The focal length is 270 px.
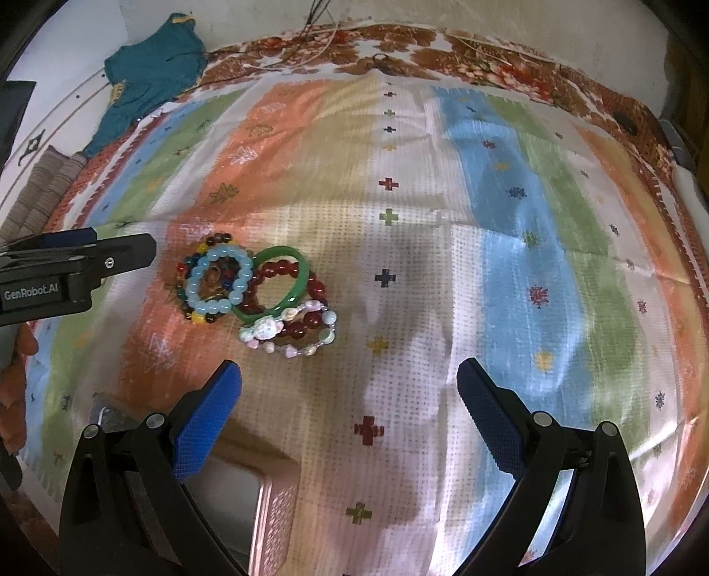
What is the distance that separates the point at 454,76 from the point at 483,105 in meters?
0.158

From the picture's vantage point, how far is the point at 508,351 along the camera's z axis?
7.11 inches

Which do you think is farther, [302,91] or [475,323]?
[302,91]

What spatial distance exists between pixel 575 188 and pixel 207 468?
477 millimetres

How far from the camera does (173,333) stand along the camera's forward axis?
0.201m

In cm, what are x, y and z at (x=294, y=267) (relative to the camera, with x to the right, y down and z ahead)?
(-4.9, -1.9, 22.0)

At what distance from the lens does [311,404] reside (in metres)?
0.174

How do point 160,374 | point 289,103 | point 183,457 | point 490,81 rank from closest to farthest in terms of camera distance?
point 183,457 → point 160,374 → point 289,103 → point 490,81

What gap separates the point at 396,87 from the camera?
0.374 metres

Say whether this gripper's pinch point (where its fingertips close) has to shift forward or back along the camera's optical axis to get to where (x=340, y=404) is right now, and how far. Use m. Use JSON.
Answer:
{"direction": "forward", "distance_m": 0.041}

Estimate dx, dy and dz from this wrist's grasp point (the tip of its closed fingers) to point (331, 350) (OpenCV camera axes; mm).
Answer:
(-17, 7, 61)

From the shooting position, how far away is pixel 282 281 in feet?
0.726

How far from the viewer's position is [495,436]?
7.4cm

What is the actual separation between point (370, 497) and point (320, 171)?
0.985 feet

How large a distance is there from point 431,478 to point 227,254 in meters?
0.238

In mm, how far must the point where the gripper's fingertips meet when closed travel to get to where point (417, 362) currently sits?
66

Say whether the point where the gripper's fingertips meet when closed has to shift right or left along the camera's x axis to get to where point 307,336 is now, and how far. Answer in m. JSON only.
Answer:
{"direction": "left", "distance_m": 0.035}

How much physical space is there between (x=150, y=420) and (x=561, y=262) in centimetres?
31.6

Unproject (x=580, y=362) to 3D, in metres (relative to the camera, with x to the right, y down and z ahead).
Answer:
(0.197, 0.063, 0.169)

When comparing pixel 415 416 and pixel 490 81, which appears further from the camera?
pixel 490 81

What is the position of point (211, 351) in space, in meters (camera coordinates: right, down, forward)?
(-0.115, 0.049, 0.195)

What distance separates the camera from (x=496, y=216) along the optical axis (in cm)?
23.3

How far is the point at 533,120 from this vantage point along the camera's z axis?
353mm

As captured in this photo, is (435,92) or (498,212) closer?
(498,212)

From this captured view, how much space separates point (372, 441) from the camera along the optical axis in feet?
0.497

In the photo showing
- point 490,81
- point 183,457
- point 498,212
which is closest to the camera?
point 183,457

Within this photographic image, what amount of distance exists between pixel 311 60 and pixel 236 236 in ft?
1.845
